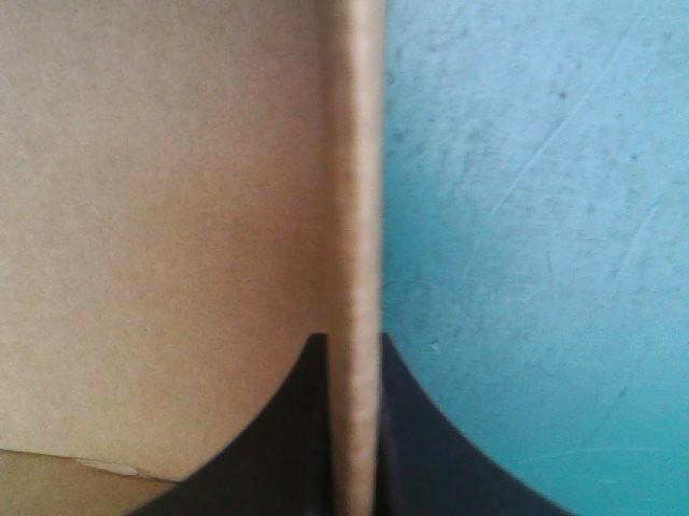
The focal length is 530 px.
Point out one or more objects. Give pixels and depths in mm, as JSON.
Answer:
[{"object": "box", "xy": [163, 215], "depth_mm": 174}]

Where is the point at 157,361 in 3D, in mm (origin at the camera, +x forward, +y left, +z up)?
(185, 64, -45)

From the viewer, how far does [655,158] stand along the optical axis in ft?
0.561

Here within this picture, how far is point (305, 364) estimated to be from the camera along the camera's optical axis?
0.333ft

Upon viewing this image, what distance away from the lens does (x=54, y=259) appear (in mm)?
180

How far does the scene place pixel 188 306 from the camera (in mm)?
180

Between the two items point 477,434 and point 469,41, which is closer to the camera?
point 469,41

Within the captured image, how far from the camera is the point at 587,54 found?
0.165m

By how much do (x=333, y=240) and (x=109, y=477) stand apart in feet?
0.392

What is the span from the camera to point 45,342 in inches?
7.33

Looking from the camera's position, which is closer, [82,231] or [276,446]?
[276,446]

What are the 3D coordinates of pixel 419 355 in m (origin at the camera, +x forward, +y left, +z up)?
(0.190, -0.027, -0.044)

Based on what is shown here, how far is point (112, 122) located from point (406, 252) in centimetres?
10.4

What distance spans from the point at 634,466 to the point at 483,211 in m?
0.111

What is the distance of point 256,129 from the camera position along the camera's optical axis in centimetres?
16.6

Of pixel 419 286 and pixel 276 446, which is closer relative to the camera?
pixel 276 446

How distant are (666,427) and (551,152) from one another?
0.109 m

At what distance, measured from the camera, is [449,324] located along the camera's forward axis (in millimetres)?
187
